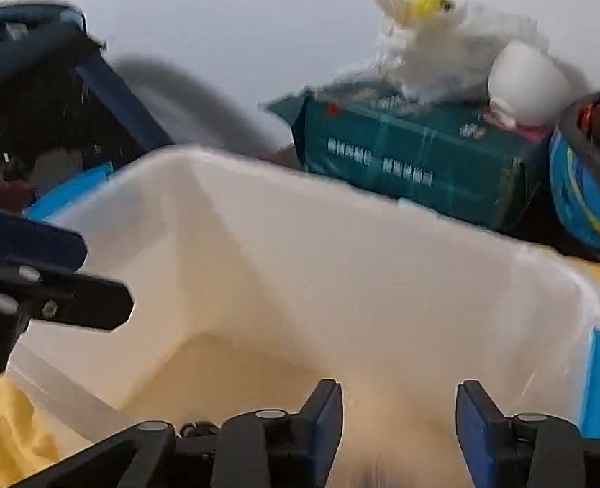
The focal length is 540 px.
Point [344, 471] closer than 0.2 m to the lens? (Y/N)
N
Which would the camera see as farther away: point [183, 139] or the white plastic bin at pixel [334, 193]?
point [183, 139]
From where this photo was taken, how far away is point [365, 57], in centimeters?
71.5 cm
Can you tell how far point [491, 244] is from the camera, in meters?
0.240 m
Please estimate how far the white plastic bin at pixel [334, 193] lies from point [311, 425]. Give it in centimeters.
18.8 cm
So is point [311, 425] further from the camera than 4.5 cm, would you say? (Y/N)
Y
